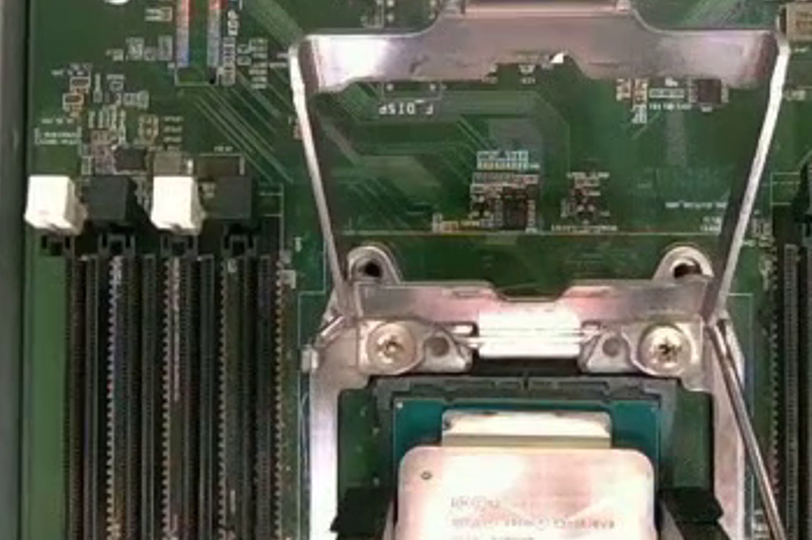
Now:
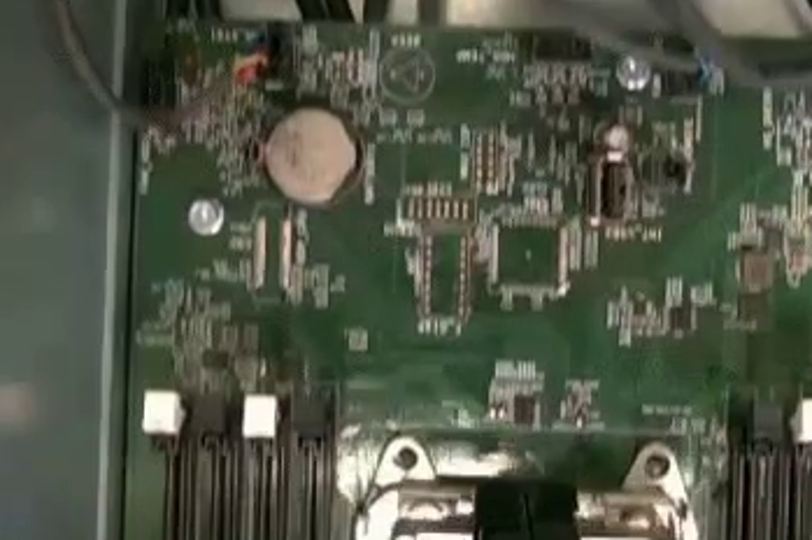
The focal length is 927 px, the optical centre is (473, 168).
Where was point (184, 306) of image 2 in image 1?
[92, 94]
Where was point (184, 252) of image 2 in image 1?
[91, 28]
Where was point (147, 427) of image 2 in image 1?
[33, 221]
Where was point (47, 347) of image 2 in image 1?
out of view
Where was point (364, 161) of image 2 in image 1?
out of view
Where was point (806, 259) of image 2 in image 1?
out of view
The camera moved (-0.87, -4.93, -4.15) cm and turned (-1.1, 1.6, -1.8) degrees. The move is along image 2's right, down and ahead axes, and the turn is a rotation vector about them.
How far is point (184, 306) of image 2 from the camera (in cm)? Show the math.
Same point in image 1: (92, 94)
Lens distortion: small
Corrected for the turn = (92, 94) rotated by (1.1, -1.6, 1.8) degrees = (63, 63)
Shift in y = 63 - 306 = -243 px
Pixels from centre = 63 - 168 = -105 px
Depth = (focal length * move down - pixels from centre * move ahead) / shift = (927 * (-4.93) - (-105) * (-4.15)) / (-243) = (-4570.11 - 435.75) / (-243) = -5005.86 / (-243) = 20.6 cm
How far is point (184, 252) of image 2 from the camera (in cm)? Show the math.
Same point in image 1: (91, 28)
Lens distortion: small
Corrected for the turn = (91, 28) rotated by (1.1, -1.6, 1.8) degrees = (64, -5)
Shift in y = -5 - 252 = -257 px
Pixels from centre = -5 - 168 = -173 px
Depth = (focal length * move down - pixels from centre * move ahead) / shift = (927 * (-4.93) - (-173) * (-4.15)) / (-257) = (-4570.11 - 717.95) / (-257) = -5288.06 / (-257) = 20.6 cm
